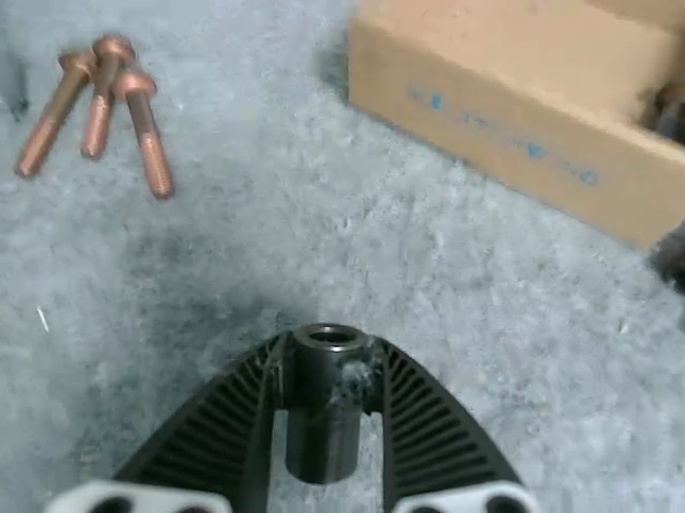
Question: Looking at this photo, what's the depth of the black cylindrical sleeve at column 320, row 422? Roughly is fine.
Answer: 11 cm

Question: Looking at this photo, what's the depth of the point at column 539, row 285? Roughly is fine.
Answer: 20 cm

Question: Looking at this photo, what's the depth of the point at column 306, row 350? Roughly is fine.
Answer: 11 cm

Question: Looking at this photo, what's the depth of the point at column 284, row 271? Roughly is fine.
Answer: 20 cm

Question: Looking at this photo, what's the depth of the point at column 461, row 107? Roughly is fine.
Answer: 20 cm

Question: Looking at this photo, what's the depth of the point at column 304, row 253? Roughly is fine.
Answer: 20 cm

Question: If I'm looking through this camera, how far away is the point at column 137, row 325? Roughly is fine.
Answer: 19 cm

Question: Estimate the camera's range to the point at column 52, row 207. Roughly is fine.
Answer: 21 cm

